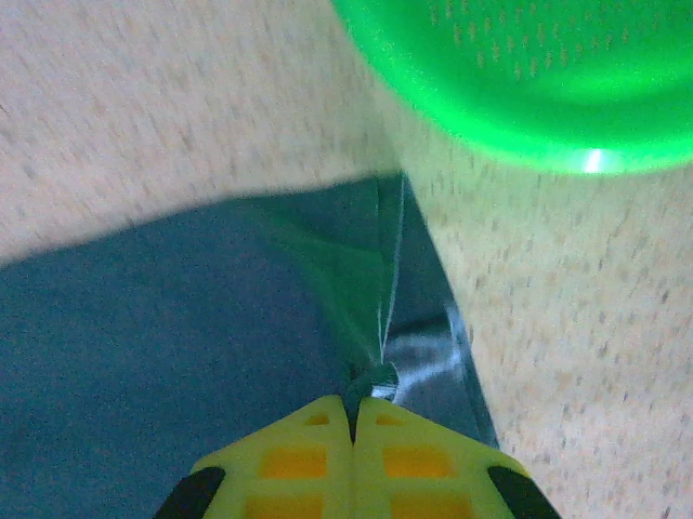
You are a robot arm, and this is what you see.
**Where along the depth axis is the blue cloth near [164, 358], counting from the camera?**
Maybe 19.0 cm.

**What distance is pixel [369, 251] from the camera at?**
It's about 18.6 cm away.

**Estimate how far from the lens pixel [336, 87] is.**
The depth is 18.5 cm.

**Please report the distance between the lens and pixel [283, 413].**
About 18.8 cm.

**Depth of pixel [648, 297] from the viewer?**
18.4 cm from the camera.

